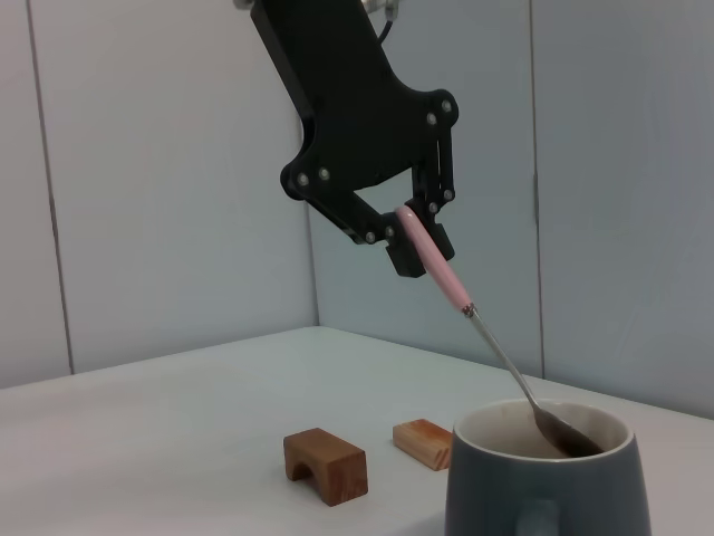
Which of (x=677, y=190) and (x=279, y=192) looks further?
(x=279, y=192)

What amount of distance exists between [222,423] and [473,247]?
312 millimetres

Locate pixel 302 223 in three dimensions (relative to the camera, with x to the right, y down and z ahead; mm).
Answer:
(-90, -66, 980)

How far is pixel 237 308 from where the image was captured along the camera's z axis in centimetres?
93.9

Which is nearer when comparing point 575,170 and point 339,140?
point 339,140

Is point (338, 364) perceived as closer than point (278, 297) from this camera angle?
Yes

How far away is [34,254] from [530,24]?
0.61m

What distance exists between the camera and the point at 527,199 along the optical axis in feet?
2.12

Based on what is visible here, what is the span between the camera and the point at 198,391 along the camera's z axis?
0.70 metres

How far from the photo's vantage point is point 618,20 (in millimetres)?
547

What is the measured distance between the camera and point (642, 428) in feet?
1.71

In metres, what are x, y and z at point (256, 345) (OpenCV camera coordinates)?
(-0.143, 0.100, 0.891)

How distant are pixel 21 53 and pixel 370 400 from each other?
1.872 ft

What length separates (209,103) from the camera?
90.3 cm

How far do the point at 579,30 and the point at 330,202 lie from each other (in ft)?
1.27

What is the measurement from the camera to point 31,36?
792 millimetres

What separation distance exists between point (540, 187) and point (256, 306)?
46.9 cm

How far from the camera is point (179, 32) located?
87.9 cm

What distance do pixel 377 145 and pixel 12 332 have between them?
67.2cm

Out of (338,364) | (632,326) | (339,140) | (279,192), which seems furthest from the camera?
(279,192)

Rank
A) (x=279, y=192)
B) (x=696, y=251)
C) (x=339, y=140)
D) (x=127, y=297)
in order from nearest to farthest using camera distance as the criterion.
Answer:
(x=339, y=140) → (x=696, y=251) → (x=127, y=297) → (x=279, y=192)

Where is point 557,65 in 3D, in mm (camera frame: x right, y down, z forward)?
(170, -180, 599)

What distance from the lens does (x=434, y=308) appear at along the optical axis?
2.552ft
